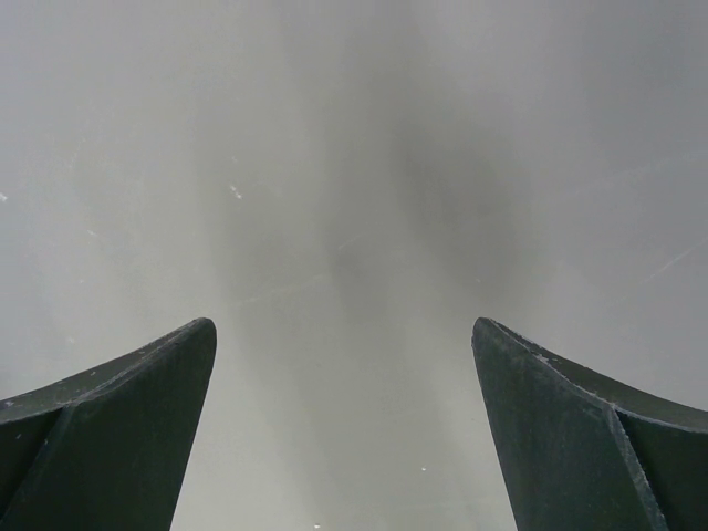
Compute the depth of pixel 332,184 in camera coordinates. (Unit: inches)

9 in

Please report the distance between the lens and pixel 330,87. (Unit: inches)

8 in

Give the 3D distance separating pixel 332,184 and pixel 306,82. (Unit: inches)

2 in

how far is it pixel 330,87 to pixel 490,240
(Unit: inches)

4 in

